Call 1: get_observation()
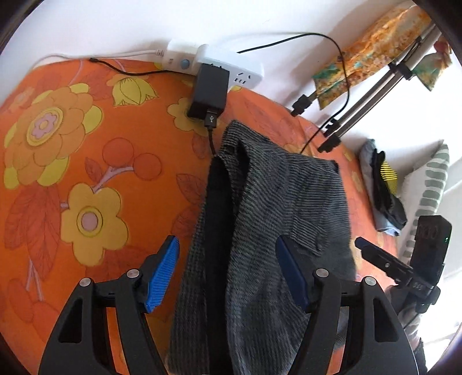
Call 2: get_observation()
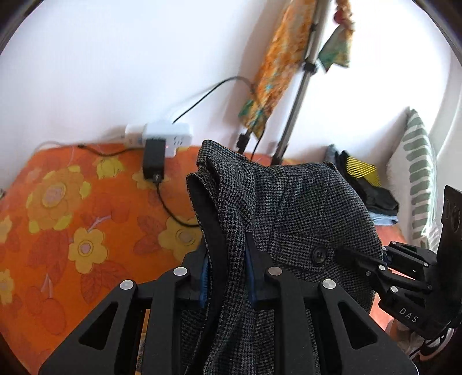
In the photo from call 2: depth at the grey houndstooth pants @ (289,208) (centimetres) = 13.9
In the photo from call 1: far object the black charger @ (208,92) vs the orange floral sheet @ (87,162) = black charger
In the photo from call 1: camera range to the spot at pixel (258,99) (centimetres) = 28.7
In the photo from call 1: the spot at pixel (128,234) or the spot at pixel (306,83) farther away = spot at pixel (306,83)
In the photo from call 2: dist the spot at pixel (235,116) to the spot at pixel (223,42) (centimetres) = 16.8
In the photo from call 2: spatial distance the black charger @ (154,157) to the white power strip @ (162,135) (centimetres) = 4.8
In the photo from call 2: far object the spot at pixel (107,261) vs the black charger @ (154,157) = black charger @ (154,157)
